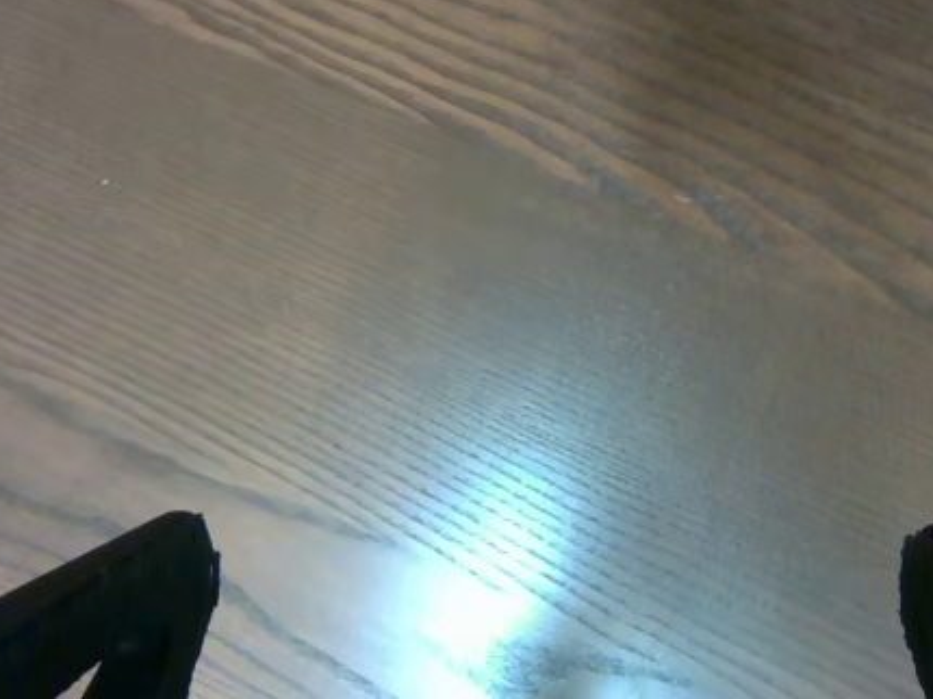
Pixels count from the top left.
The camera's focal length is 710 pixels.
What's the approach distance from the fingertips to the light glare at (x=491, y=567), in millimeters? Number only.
161
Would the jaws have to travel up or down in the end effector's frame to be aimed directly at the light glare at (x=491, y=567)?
down
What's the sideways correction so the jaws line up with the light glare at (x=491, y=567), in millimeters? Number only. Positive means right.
-31
